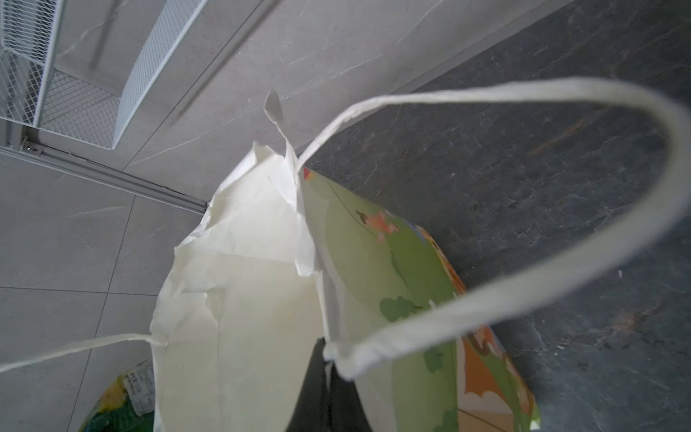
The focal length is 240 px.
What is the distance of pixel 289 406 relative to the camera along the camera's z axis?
166mm

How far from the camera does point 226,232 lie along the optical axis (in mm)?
189

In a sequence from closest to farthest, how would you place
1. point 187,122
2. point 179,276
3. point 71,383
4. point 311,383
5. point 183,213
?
point 311,383
point 179,276
point 187,122
point 71,383
point 183,213

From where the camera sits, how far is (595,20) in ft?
0.89

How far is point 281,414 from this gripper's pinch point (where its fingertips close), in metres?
0.11

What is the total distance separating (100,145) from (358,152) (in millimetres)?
427

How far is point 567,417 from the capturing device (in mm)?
211

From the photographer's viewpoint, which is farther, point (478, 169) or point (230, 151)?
point (230, 151)

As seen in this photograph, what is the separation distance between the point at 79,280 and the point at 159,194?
0.911 ft

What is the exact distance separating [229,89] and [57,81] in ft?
0.80

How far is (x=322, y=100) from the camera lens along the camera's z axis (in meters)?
0.46

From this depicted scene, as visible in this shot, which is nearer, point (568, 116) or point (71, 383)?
point (568, 116)

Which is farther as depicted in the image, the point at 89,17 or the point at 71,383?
the point at 71,383

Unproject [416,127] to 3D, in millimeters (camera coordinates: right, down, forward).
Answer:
(135, -131, 380)

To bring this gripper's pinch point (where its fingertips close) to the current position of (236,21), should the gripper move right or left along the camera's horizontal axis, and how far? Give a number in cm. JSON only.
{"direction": "left", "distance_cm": 13.1}

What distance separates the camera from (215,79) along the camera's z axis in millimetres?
421

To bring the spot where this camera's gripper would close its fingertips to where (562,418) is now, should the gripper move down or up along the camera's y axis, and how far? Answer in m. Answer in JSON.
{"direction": "down", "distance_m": 0.116}

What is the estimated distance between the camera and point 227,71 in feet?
1.34

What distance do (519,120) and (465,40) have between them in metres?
0.16

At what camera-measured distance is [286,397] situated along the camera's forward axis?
17.0 cm

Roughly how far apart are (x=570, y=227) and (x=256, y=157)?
0.993 ft

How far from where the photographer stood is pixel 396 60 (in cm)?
39.0

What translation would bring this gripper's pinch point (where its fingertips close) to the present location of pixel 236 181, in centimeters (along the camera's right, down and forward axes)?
(-6.3, -7.3, 7.1)

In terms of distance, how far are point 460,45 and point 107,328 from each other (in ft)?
3.12

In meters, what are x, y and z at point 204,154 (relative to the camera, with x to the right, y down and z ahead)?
(-0.315, -0.146, 0.609)

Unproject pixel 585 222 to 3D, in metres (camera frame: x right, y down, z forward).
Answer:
(0.249, 0.005, 0.235)

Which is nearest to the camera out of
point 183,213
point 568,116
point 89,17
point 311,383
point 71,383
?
point 311,383
